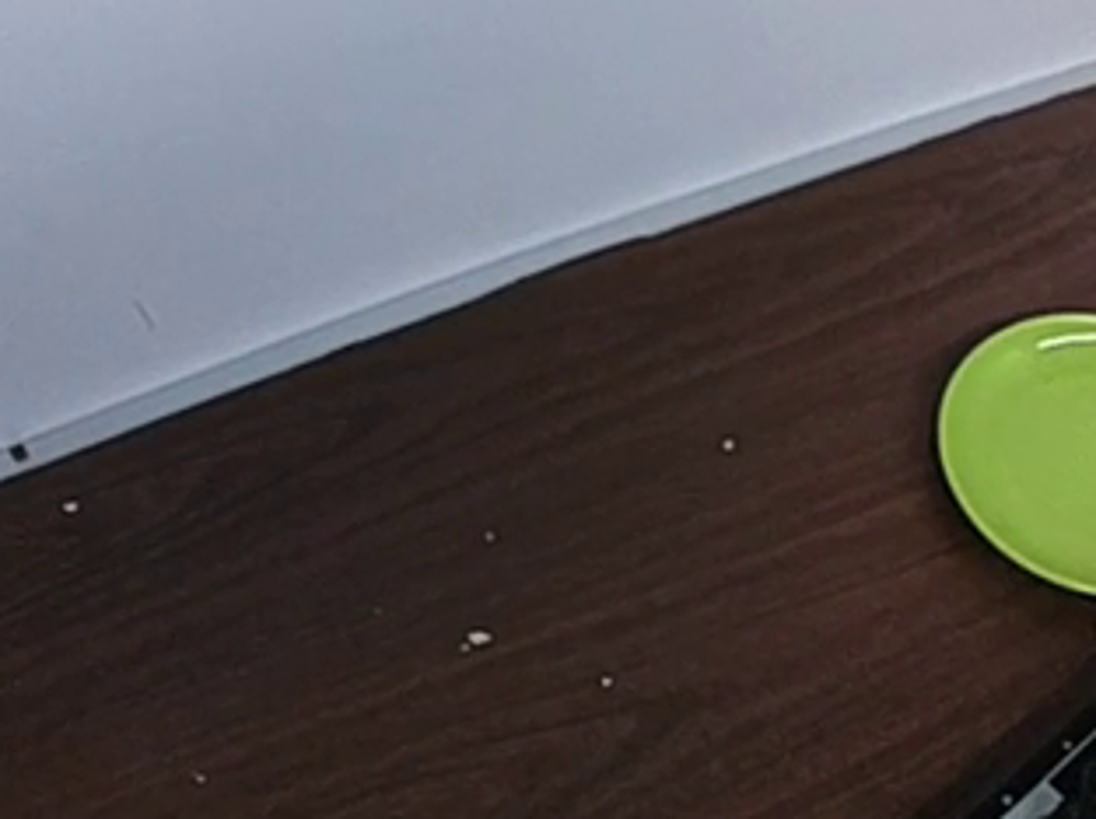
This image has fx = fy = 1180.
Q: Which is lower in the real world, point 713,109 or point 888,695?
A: point 888,695
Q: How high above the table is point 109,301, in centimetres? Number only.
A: 4.7
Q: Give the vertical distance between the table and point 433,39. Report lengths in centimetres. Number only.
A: 12.6
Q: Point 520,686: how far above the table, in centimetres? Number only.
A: 0.0
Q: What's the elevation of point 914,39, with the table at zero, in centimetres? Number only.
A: 4.5
